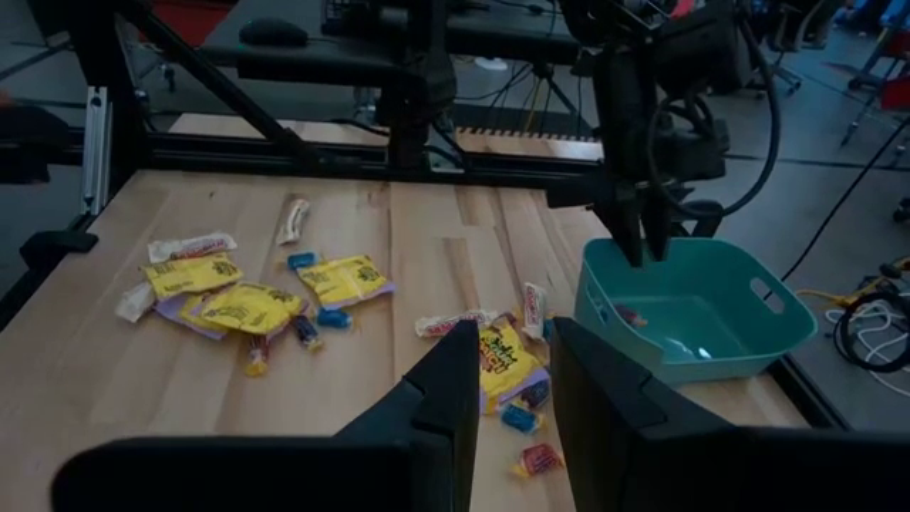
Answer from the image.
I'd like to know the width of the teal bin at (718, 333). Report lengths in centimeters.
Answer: 21.9 cm
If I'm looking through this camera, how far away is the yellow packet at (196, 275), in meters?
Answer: 0.448 m
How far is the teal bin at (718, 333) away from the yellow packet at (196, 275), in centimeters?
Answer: 54.9 cm
